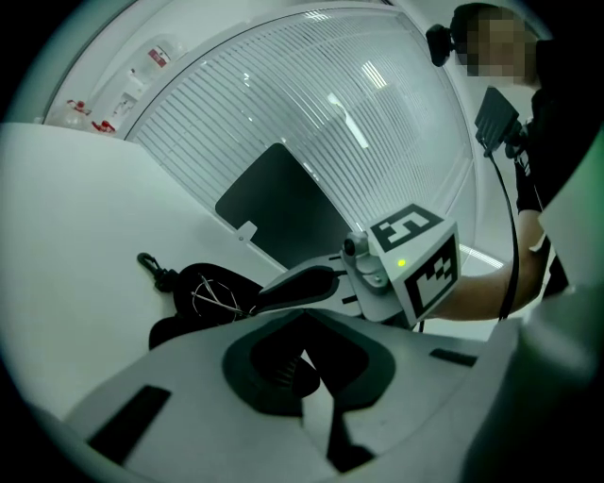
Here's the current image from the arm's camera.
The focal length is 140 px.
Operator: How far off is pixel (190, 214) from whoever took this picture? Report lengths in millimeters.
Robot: approximately 239 mm
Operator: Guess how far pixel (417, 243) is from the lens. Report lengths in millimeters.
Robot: approximately 75 mm
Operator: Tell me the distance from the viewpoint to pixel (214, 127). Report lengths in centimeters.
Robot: approximately 26.0 cm
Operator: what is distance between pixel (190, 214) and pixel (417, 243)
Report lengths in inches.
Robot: approximately 13.4 in
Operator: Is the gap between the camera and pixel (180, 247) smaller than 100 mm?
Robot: no
